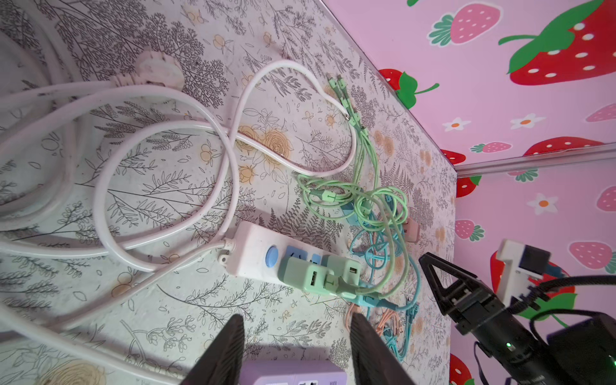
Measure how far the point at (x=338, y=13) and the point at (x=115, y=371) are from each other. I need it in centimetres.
Somewhere around 49.5 cm.
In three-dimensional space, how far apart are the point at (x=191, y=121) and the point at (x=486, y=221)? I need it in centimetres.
About 87.3 cm.
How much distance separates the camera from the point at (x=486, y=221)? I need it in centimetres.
69.8 cm or so.
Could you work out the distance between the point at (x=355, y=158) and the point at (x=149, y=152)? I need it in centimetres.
That's roughly 29.0 cm.
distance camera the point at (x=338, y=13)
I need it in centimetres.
Approximately 35.0 cm.
